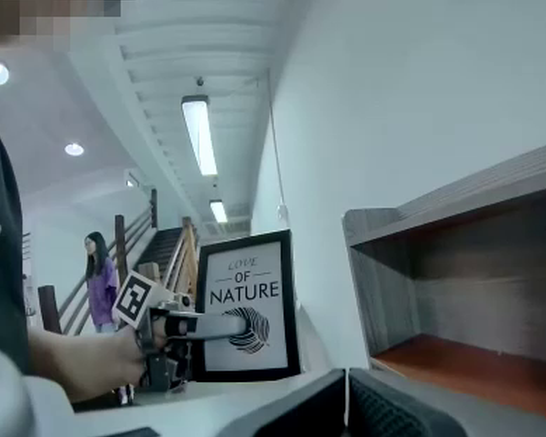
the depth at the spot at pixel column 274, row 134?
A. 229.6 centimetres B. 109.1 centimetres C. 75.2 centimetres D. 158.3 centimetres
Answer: D.
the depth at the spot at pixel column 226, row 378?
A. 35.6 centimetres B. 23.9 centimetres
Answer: B.
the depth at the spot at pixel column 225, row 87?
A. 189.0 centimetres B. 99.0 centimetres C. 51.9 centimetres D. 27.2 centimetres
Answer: A.
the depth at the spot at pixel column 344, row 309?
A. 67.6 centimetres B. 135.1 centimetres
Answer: A.
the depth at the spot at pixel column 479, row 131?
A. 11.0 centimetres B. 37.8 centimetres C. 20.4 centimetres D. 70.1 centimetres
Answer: C.
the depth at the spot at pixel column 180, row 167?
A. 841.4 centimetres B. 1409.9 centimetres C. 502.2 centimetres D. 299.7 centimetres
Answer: D.
